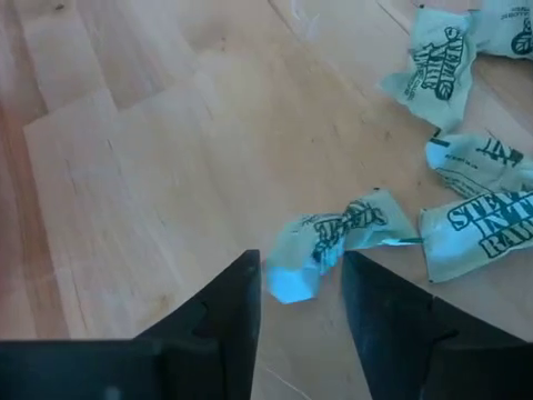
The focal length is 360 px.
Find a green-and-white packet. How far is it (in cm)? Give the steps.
Pixel: (314, 239)
Endpoints: (266, 277), (401, 208)
Size in pixels = sqrt((401 - 266)^2 + (277 - 208)^2) = 152 px
Real size ≈ 5.0 cm
Distance = focal length * real size / size in pixels = 360 * 5.0 / 152 = 11.8 cm
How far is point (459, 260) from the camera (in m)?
0.108
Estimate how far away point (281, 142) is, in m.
0.142
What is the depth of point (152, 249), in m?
0.131
